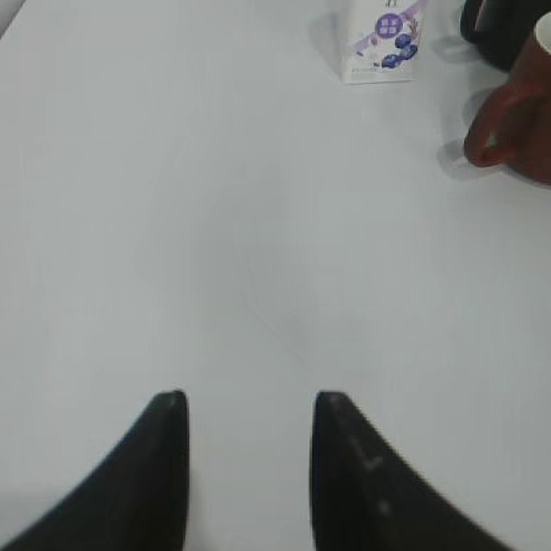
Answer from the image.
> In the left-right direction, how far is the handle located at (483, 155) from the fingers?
15.2 centimeters right.
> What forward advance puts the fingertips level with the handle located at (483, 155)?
31.2 centimeters.
